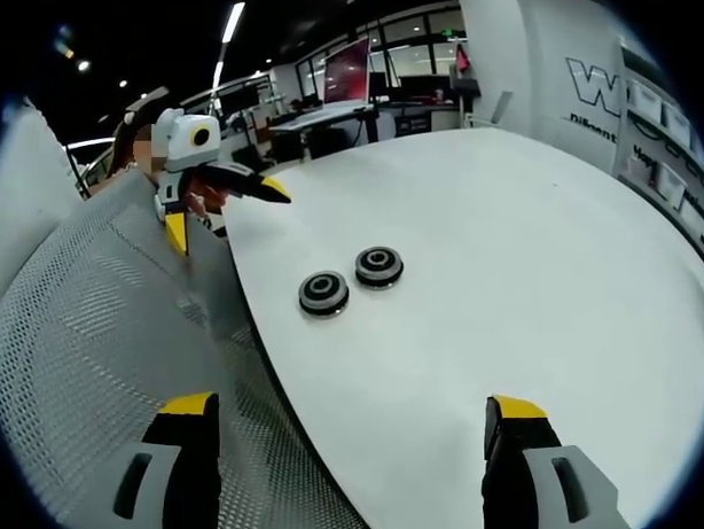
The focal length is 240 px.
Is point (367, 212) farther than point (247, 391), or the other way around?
point (367, 212)

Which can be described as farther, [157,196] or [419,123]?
[419,123]

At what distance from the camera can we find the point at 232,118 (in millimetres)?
2439

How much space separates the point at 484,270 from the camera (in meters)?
0.21

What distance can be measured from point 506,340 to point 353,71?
762 mm

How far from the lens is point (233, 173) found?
0.26 metres

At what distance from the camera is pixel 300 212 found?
0.35 m

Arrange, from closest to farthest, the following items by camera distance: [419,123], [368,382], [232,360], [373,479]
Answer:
[373,479], [368,382], [232,360], [419,123]

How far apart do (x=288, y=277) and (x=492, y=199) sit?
0.30 meters

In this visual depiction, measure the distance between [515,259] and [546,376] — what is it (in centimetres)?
12.9

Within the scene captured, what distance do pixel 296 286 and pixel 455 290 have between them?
0.496ft

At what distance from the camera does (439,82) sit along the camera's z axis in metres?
1.84

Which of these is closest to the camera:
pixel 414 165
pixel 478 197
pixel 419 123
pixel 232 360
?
pixel 232 360

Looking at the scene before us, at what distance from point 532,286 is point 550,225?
0.455 feet

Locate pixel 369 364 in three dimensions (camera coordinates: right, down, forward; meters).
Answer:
(0.013, 0.072, 0.164)

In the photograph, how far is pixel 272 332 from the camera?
0.20 meters

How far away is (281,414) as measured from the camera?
0.15m

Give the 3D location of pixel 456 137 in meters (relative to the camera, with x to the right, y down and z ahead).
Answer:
(0.310, -0.384, 0.605)

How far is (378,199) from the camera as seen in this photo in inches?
13.51

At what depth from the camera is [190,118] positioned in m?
0.20

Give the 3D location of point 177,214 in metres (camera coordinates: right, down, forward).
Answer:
(-0.187, -0.057, 0.208)

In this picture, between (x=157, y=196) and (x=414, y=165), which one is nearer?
(x=157, y=196)

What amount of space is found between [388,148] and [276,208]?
0.33 m
